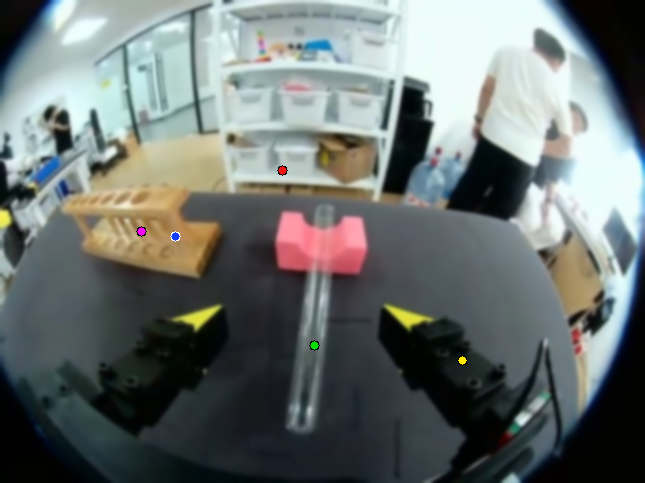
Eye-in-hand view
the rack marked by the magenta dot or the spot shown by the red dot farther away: the spot shown by the red dot
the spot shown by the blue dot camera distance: 17.1 cm
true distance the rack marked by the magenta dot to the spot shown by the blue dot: 9.3 cm
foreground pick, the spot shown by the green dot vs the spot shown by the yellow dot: the spot shown by the yellow dot
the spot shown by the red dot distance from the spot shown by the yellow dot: 153.0 cm
